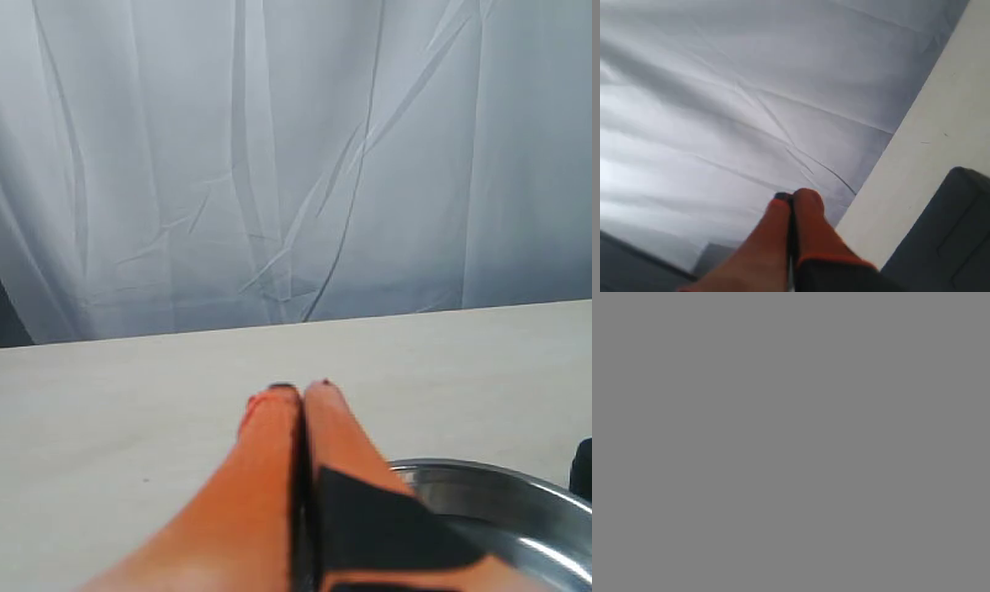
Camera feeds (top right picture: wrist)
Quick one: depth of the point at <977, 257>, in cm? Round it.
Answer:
It's 31cm away.
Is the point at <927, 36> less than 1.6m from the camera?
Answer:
Yep
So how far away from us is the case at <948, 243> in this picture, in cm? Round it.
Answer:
Estimated at 36cm.
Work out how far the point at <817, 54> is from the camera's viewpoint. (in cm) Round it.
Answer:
The camera is 69cm from the point at <817, 54>.
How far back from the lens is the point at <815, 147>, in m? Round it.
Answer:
Estimated at 0.81m.
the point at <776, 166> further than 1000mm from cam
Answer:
Nope
